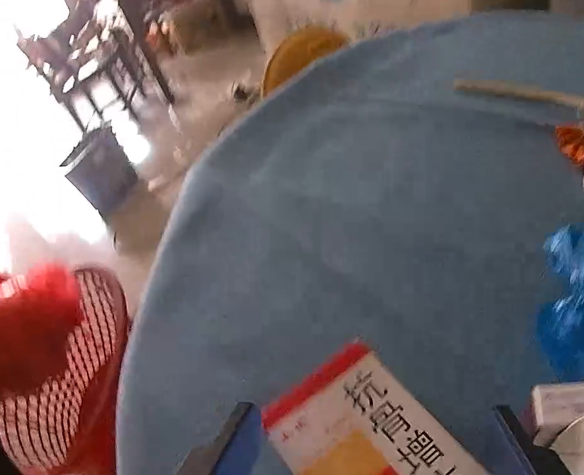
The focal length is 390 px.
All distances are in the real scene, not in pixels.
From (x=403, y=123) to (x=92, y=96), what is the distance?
2650 mm

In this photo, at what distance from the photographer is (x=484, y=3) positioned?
30.19 inches

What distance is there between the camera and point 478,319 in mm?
151

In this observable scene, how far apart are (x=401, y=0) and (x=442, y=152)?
93.4 cm

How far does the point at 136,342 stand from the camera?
8.22 inches

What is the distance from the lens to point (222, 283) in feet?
0.699

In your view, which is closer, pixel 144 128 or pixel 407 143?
pixel 407 143

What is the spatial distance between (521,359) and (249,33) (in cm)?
306.8

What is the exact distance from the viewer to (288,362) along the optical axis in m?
0.168

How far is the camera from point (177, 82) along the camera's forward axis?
2.433 metres

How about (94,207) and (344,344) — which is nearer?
(344,344)

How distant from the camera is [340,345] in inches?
6.52

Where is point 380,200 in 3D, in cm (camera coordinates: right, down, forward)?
(4.9, -2.1, 21.6)

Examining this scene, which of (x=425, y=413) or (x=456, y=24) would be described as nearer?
(x=425, y=413)

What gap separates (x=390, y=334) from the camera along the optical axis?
0.528 feet

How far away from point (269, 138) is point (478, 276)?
191mm

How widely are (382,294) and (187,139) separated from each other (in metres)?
1.737

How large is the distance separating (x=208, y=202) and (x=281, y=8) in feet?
4.539

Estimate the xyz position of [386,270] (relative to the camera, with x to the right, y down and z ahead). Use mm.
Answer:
(45, 16, 183)

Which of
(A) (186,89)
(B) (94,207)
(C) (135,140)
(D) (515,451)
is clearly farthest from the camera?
(A) (186,89)

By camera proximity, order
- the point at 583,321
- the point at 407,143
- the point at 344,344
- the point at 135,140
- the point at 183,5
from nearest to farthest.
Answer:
1. the point at 583,321
2. the point at 344,344
3. the point at 407,143
4. the point at 135,140
5. the point at 183,5

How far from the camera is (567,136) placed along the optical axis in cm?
20.5

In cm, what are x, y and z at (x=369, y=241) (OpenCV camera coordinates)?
(4.0, 0.2, 19.9)
